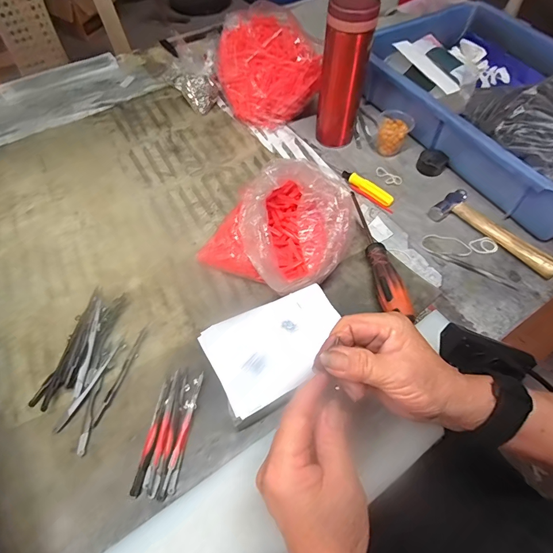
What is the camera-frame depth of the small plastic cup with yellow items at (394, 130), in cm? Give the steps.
Edge pixels: (392, 110), (392, 156)
True size across the view ≈ 7.0 cm
Apparent size = 156 − 110 = 46 px
Focal length ≈ 370 px
Depth = focal length × true size / apparent size = 370 × 7.0 / 46 = 56.3 cm
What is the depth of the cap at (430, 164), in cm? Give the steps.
Edge pixels: (416, 162), (448, 162)
True size across the view ≈ 4.7 cm
Apparent size = 448 − 416 = 32 px
Depth = focal length × true size / apparent size = 370 × 4.7 / 32 = 54.3 cm
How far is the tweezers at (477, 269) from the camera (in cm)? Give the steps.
Edge pixels: (428, 249), (517, 288)
True size across the view ≈ 11.8 cm
Apparent size = √((517 − 428)² + (288 − 249)²) = 97 px
Depth = focal length × true size / apparent size = 370 × 11.8 / 97 = 45.0 cm
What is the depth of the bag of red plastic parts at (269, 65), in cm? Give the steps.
Edge pixels: (268, 2), (268, 128)
True size across the view ≈ 20.3 cm
Apparent size = 128 − 2 = 126 px
Depth = focal length × true size / apparent size = 370 × 20.3 / 126 = 59.6 cm
